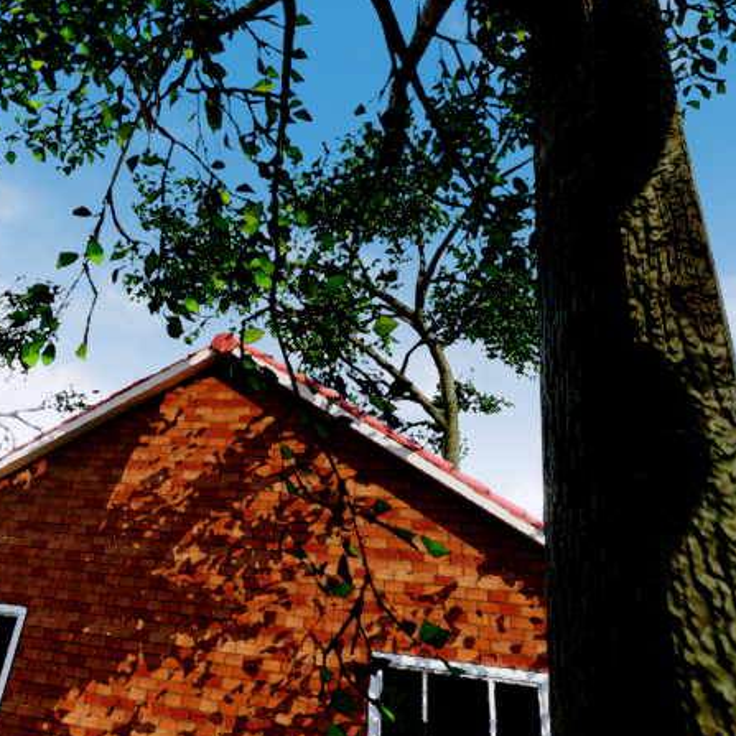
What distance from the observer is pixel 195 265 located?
114 inches

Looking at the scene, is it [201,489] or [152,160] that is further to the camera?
[201,489]

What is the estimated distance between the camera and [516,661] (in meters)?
6.61

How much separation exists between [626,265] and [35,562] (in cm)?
889

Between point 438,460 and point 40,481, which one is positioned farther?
point 40,481

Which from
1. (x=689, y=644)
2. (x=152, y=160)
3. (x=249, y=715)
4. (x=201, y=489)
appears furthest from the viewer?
(x=201, y=489)

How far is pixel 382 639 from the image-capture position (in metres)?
6.86

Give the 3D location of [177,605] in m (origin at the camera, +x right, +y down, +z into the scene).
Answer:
(-2.64, 3.19, 7.34)

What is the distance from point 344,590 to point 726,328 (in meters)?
2.20

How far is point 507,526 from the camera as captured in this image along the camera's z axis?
711 centimetres

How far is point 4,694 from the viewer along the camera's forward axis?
7.24 meters

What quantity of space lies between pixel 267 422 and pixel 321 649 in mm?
3041

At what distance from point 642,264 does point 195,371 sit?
7359 mm

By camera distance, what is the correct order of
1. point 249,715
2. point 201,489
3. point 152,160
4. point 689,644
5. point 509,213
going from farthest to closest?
point 201,489 > point 249,715 > point 509,213 > point 152,160 > point 689,644

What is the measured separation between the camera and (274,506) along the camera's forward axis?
762 centimetres

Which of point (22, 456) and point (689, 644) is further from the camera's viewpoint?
point (22, 456)

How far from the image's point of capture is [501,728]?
6426 millimetres

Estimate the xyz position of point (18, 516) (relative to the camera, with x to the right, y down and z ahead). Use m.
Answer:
(-5.57, 2.33, 8.14)

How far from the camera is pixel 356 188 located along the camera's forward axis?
1604 centimetres

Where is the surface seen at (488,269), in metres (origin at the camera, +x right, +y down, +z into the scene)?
(0.74, -0.64, 3.35)

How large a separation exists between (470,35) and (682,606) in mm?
3702

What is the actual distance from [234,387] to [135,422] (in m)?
1.75

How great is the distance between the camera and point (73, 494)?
814cm
